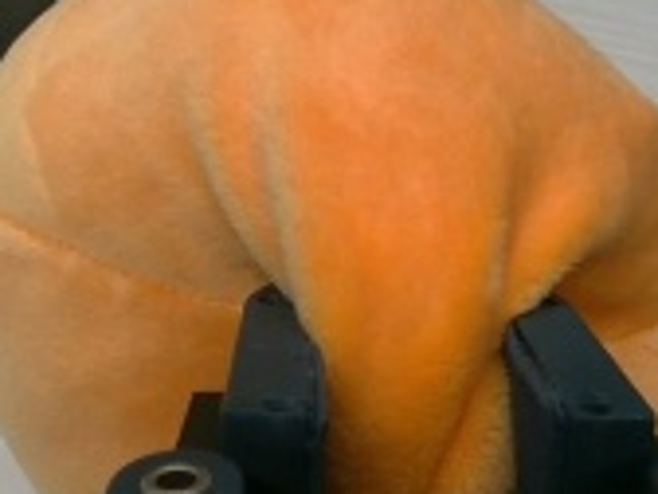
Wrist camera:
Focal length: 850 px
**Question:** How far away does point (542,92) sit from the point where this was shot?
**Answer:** 8.7 centimetres

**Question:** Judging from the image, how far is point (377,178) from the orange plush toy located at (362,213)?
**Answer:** 0.4 centimetres

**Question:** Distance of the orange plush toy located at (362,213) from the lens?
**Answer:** 8.1 centimetres

